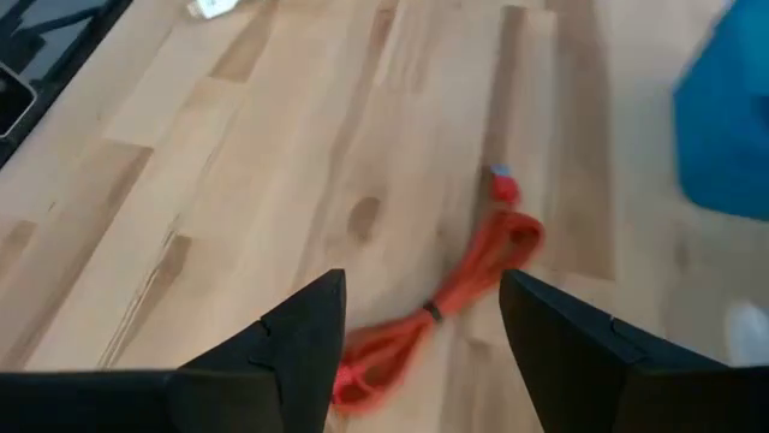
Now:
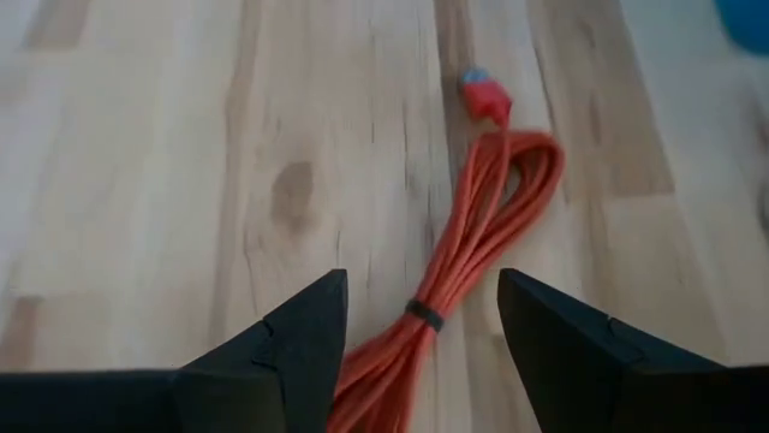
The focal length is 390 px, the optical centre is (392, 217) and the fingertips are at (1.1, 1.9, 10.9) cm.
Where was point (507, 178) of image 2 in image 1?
[505, 244]
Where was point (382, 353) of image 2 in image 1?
[400, 328]
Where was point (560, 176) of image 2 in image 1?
[541, 250]
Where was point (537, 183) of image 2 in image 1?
[525, 252]
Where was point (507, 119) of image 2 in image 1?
[515, 205]
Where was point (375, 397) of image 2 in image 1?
[387, 357]
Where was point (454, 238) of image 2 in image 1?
[462, 272]
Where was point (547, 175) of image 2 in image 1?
[532, 248]
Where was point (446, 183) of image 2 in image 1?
[464, 237]
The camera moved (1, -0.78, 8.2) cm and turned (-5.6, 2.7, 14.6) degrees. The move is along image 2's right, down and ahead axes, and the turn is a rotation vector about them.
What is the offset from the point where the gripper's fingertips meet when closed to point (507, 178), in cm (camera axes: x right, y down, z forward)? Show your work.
Same point in image 1: (505, 244)
Lens distortion: small
Without the rotation = (505, 244) rotated by (5.6, -2.7, -14.6) degrees = (484, 179)
Disparity in x = 484 − 507 = -23 px
Pixels from centre = 484 − 392 = 92 px
Depth = (focal length × move right − pixels from centre × move ahead) / disparity = (390 × 1 − 92 × 8.2) / (-23) = (390 − 754.4) / (-23) = -364.4 / (-23) = 15.8 cm
Right of the camera = (x − centre x) × depth / focal length = (507 − 392) × 15.8 / 390 = 4.7 cm
Down from the camera = (y − centre y) × depth / focal length = (178 − 217) × 15.8 / 390 = -1.6 cm
Offset = (right, down, depth) − fingertips = (4.7, -1.6, 15.8) − (1.1, 1.9, 10.9) = (3.6, -3.5, 4.9) cm
Between the fingers? no
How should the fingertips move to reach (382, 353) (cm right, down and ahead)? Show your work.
Same point in image 1: (400, 328)
Lens distortion: small
Without the rotation = (400, 328) rotated by (5.6, -2.7, -14.6) degrees = (404, 285)
Disparity in y = 285 − 353 = -68 px
Pixels from centre = 285 − 217 = 68 px
Depth = (focal length × move down − pixels from centre × move ahead) / disparity = (390 × (-0.78) − 68 × 8.2) / (-68) = (-304.2 − 557.6) / (-68) = -861.8 / (-68) = 12.7 cm
Right of the camera = (x − centre x) × depth / focal length = (382 − 392) × 12.7 / 390 = -0.3 cm
Down from the camera = (y − centre y) × depth / focal length = (353 − 217) × 12.7 / 390 = 4.4 cm
Offset = (right, down, depth) − fingertips = (-0.3, 4.4, 12.7) − (1.1, 1.9, 10.9) = (-1.4, 2.5, 1.8) cm
Between the fingers? no
